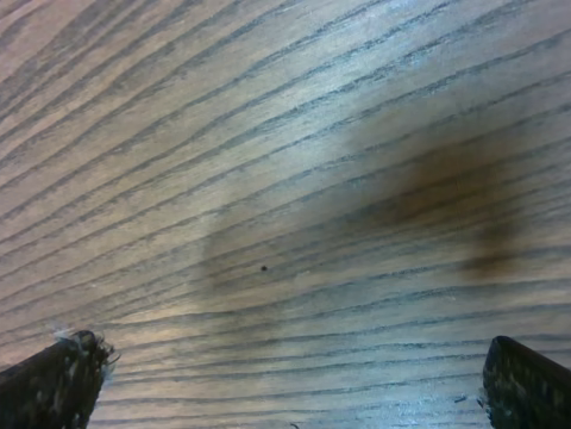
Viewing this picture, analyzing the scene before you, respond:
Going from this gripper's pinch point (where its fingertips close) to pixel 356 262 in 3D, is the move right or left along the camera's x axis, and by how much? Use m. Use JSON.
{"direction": "right", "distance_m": 0.020}

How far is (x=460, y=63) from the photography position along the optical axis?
0.352 ft

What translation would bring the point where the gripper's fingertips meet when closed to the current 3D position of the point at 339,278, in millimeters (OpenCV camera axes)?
(15, -13, 36)

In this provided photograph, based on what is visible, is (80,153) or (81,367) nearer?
(81,367)

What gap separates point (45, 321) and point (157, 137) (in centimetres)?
10.3

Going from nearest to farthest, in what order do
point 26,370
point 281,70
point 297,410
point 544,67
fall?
1. point 26,370
2. point 544,67
3. point 281,70
4. point 297,410

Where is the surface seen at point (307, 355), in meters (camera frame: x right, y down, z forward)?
(0.008, 0.051, 0.141)

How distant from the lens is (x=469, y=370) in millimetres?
125

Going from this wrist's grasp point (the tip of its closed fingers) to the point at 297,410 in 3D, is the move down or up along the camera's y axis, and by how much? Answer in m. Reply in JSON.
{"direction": "down", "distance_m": 0.040}

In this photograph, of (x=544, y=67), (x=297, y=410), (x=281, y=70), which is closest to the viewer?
(x=544, y=67)

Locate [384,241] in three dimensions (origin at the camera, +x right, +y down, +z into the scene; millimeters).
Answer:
(32, 9, 124)

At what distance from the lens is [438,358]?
0.416 feet

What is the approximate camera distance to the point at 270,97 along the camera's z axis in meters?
0.125

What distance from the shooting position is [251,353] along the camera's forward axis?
0.484ft

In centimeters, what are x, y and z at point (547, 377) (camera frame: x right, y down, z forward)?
(5.0, 3.1, 7.0)

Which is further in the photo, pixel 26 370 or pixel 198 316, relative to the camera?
pixel 198 316

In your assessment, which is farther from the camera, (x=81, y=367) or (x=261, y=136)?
(x=261, y=136)

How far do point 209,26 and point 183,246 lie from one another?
7.7cm

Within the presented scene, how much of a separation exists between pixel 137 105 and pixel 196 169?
1.26 inches

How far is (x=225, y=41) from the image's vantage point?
0.413 feet

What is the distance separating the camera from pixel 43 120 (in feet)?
0.503

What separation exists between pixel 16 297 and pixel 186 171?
0.108 metres

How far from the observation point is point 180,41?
0.428 ft

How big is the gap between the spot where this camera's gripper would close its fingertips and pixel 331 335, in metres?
0.044

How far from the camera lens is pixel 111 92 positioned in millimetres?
142

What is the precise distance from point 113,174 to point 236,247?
55 mm

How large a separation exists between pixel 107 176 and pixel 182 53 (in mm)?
55
